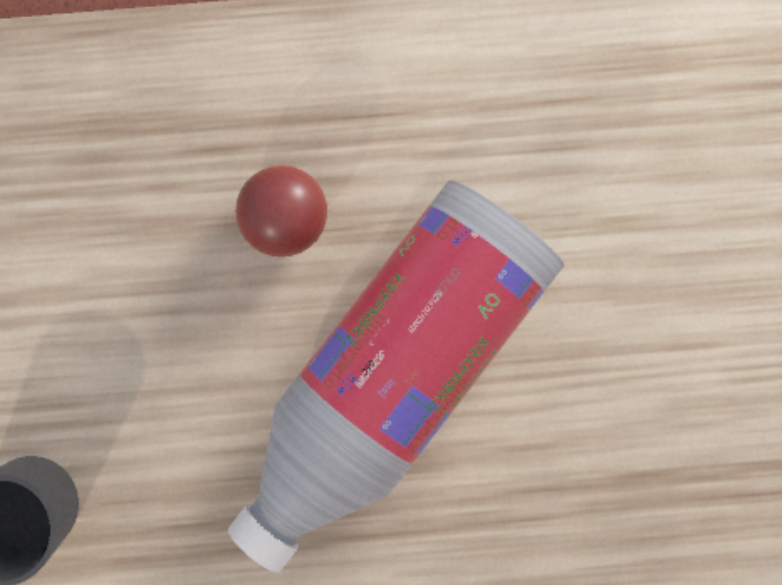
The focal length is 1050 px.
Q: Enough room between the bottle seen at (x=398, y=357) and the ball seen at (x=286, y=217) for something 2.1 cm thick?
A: Yes
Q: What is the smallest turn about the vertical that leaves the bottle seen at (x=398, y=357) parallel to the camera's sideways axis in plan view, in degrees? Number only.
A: 52
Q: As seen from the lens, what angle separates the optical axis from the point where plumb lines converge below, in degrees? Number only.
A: 5
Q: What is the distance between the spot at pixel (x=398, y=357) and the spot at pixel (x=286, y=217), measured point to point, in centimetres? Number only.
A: 8.0
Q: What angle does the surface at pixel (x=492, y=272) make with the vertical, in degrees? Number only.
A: 82
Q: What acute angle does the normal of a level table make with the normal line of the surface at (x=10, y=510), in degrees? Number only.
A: 0
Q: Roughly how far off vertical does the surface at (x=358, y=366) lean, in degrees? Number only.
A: 60
